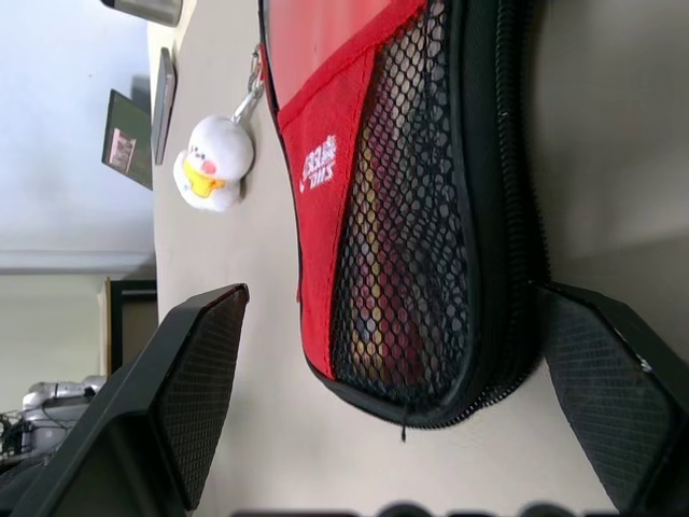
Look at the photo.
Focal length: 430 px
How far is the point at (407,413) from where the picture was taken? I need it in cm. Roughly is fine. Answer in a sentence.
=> Relative to the camera, the point at (407,413) sits at a depth of 11 centimetres.
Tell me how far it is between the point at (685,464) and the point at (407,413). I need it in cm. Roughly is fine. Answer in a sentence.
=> The point at (685,464) and the point at (407,413) are 6 centimetres apart.
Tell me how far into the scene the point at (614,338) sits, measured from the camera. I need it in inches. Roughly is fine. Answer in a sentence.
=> The point at (614,338) appears at a camera distance of 3 inches.
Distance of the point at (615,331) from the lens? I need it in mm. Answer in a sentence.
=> The distance from the camera to the point at (615,331) is 70 millimetres.
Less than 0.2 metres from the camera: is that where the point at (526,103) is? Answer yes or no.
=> Yes.
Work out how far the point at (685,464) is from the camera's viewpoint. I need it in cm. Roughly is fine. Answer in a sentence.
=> The estimated depth of the point at (685,464) from the camera is 6 centimetres.
